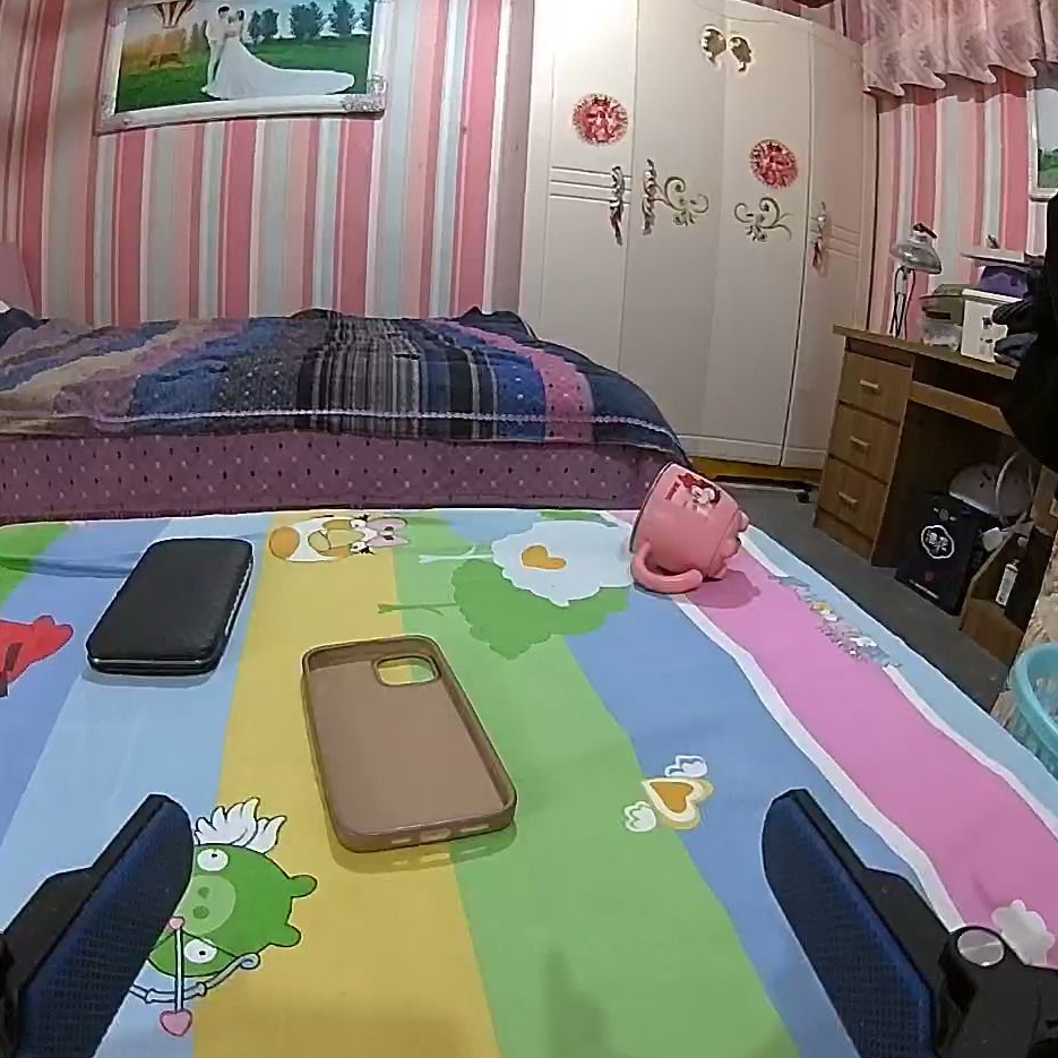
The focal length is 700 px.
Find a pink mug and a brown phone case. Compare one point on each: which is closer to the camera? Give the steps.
Pink mug: pixel (686, 529), depth ≈ 48.8 cm
Brown phone case: pixel (403, 743), depth ≈ 32.0 cm
Comparison: 32.0 < 48.8
Answer: brown phone case
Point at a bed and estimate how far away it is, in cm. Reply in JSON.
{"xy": [248, 396], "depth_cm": 116.2}
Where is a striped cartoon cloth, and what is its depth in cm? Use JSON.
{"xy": [587, 962], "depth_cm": 21.8}
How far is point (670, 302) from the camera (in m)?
2.46
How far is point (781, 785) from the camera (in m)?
0.30
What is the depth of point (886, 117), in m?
2.12
